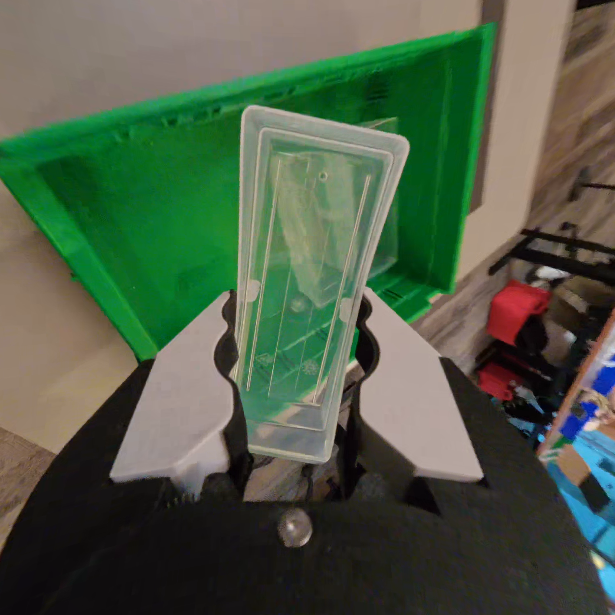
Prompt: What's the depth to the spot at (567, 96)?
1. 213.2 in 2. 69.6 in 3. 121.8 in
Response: 2

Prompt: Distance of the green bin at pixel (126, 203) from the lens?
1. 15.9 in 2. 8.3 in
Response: 2

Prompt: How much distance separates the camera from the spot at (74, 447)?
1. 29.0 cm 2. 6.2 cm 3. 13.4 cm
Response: 2

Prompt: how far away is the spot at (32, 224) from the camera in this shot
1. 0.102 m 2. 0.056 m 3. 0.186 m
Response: 3

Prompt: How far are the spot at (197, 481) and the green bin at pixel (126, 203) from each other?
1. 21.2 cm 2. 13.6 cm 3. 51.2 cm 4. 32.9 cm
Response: 1

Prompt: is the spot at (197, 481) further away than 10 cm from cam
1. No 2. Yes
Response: 1

